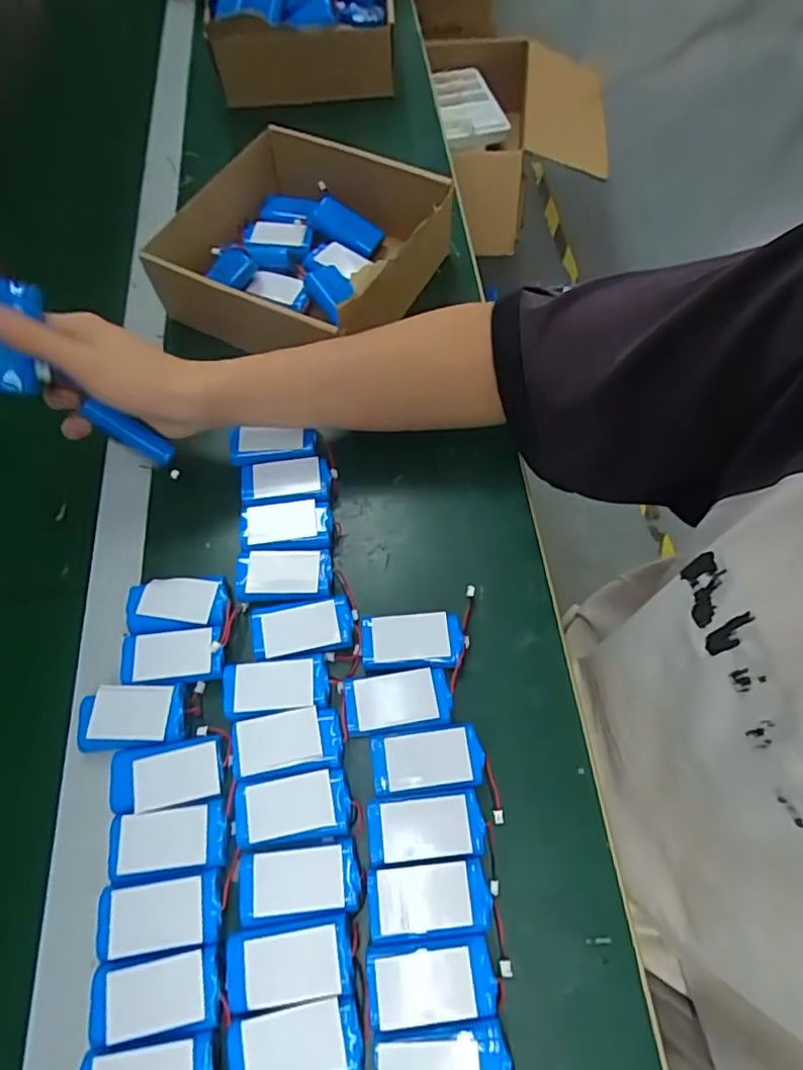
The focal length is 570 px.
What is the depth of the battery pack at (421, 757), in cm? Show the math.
Edge pixels: (371, 768), (484, 754)
Real size ≈ 7.1 cm
Size in the image = √((484 − 371)² + (768 − 754)²) = 114 px
Depth = focal length × real size / size in the image = 570 × 7.1 / 114 = 35.5 cm
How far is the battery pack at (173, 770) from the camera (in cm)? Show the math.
Edge pixels: (109, 787), (223, 767)
Real size ≈ 7.2 cm
Size in the image = √((223 − 109)² + (787 − 767)²) = 116 px
Depth = focal length × real size / size in the image = 570 × 7.2 / 116 = 35.4 cm
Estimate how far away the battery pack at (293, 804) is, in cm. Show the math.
Edge pixels: (233, 821), (351, 801)
Real size ≈ 7.2 cm
Size in the image = √((351 − 233)² + (821 − 801)²) = 120 px
Depth = focal length × real size / size in the image = 570 × 7.2 / 120 = 34.2 cm
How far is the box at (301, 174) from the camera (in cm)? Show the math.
Edge pixels: (140, 252), (450, 250)
Real size ≈ 28.1 cm
Size in the image = √((450 − 140)² + (252 − 250)²) = 310 px
Depth = focal length × real size / size in the image = 570 × 28.1 / 310 = 51.7 cm
